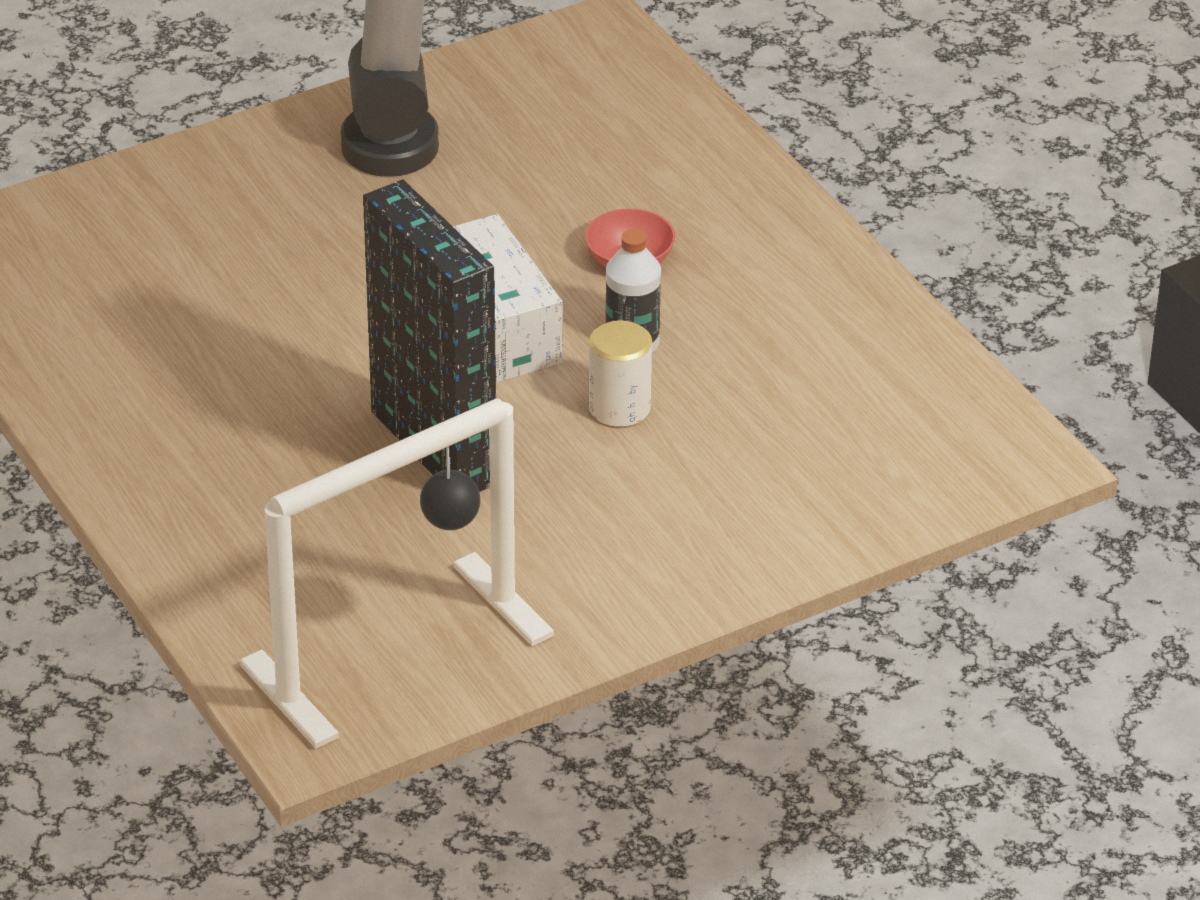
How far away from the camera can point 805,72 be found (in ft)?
23.04

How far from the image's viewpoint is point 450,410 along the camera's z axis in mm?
4694

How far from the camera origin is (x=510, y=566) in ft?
15.07

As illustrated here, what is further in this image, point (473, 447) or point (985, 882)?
point (985, 882)

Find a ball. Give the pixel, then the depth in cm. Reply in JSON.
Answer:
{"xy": [450, 500], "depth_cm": 445.6}

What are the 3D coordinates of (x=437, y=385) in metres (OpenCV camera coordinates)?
(-0.187, -0.074, 4.700)

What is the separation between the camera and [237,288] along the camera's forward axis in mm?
5071

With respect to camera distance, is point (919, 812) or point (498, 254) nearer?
point (498, 254)

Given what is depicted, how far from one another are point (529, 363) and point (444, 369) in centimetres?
29.0

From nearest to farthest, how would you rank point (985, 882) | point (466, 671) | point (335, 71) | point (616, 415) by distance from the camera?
1. point (466, 671)
2. point (616, 415)
3. point (985, 882)
4. point (335, 71)

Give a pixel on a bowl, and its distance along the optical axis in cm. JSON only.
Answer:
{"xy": [623, 220], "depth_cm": 513.6}

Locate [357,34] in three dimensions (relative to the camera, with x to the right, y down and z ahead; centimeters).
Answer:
(-42.1, -72.2, 709.9)

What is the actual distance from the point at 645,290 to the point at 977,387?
0.42m

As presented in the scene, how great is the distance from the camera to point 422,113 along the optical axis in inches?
204.55

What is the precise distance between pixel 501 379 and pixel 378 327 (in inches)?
8.54

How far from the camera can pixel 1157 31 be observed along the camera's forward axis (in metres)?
7.12

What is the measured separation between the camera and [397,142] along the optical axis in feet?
17.20

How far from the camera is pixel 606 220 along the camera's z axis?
5128mm

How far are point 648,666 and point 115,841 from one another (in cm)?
132.3
